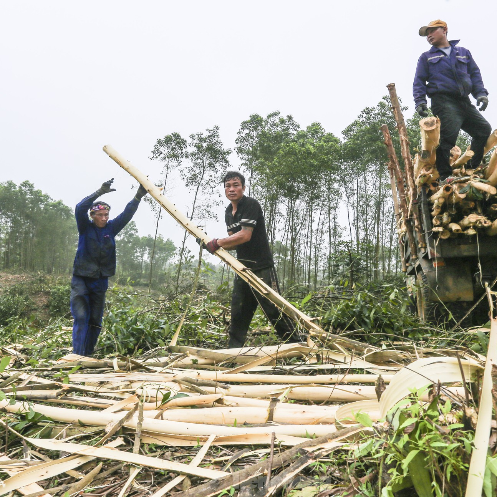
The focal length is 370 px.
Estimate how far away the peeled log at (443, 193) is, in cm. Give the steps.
Opposite edges: (433, 202), (451, 185)
True span ≈ 20.0 cm
Apparent span = √((451 − 433)² + (202 − 185)²) = 25 px
Depth = focal length × true span ÷ apparent span = 370 × 20.0 ÷ 25 = 296.0 cm
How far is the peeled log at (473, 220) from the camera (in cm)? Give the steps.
Opposite edges: (458, 223), (490, 220)
True span ≈ 24.7 cm
Apparent span = √((490 − 458)² + (223 − 220)²) = 32 px
Depth = focal length × true span ÷ apparent span = 370 × 24.7 ÷ 32 = 285.6 cm
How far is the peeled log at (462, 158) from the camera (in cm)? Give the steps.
Opposite edges: (453, 167), (472, 150)
True span ≈ 24.6 cm
Apparent span = √((472 − 453)² + (167 − 150)²) = 25 px
Depth = focal length × true span ÷ apparent span = 370 × 24.6 ÷ 25 = 364.1 cm
